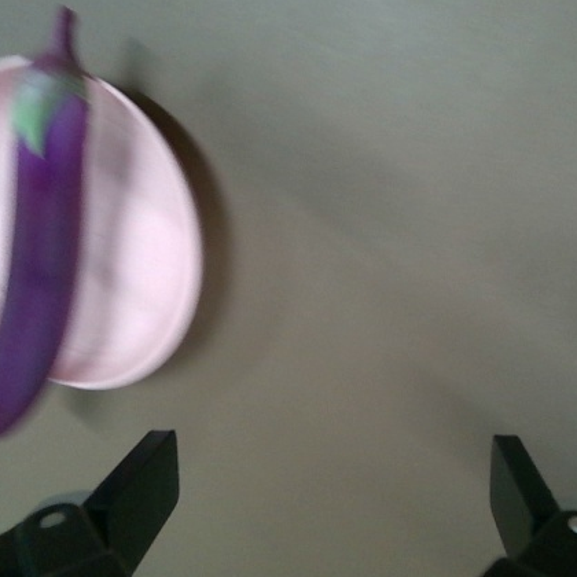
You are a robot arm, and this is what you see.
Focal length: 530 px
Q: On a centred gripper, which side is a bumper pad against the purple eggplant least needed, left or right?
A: Right
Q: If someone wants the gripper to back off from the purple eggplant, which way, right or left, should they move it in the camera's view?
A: Right
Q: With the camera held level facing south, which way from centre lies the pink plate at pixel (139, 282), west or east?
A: East
